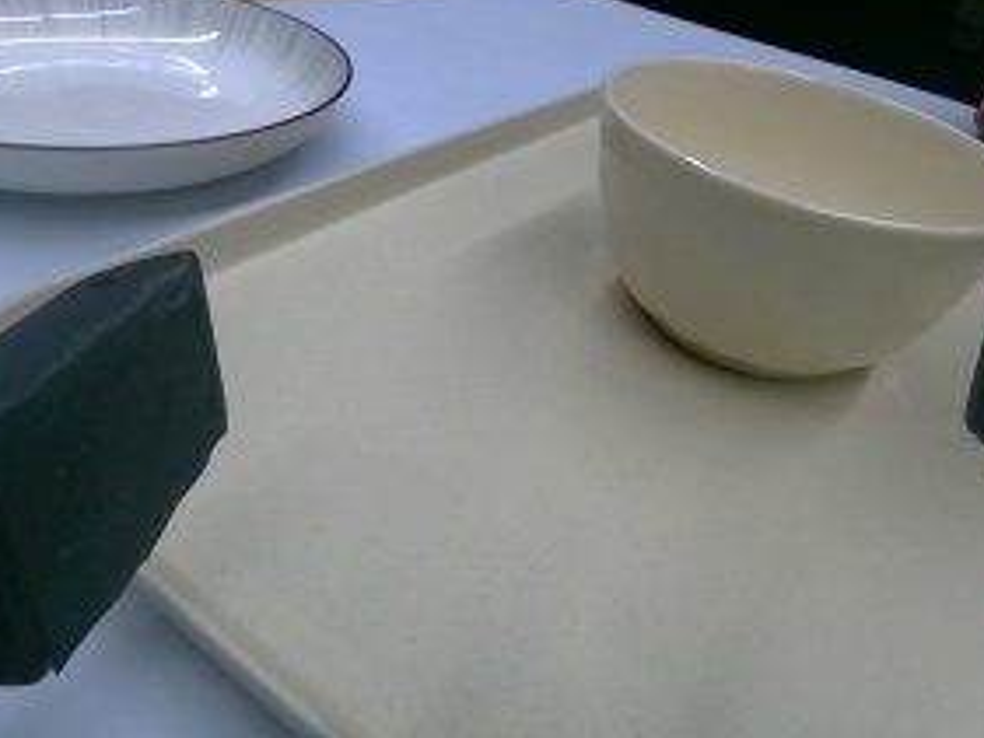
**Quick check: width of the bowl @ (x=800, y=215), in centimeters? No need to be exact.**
10 cm

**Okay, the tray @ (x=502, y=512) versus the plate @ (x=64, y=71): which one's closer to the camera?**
The tray

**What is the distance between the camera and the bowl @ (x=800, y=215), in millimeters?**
167 mm

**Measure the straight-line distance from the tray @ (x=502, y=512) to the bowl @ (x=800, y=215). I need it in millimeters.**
92 mm

